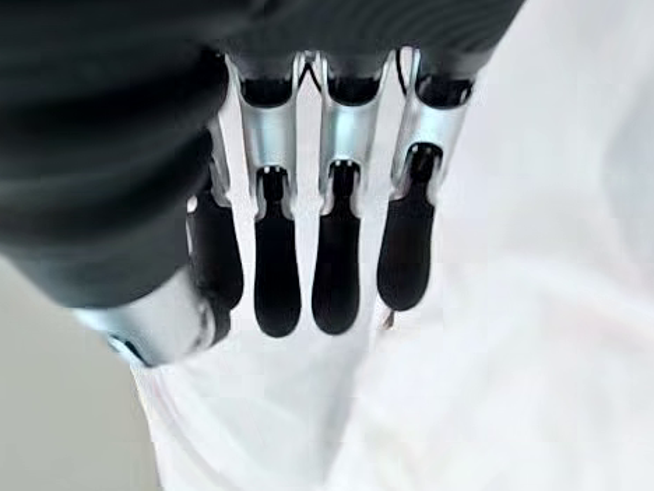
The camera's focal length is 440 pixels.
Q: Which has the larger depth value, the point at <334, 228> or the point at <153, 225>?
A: The point at <334, 228>
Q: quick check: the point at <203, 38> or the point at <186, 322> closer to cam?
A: The point at <203, 38>
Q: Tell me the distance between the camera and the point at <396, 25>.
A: 7 cm
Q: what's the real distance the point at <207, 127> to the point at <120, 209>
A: 2 cm
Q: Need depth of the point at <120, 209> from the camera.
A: 7 cm
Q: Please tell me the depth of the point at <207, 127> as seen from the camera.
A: 7 cm
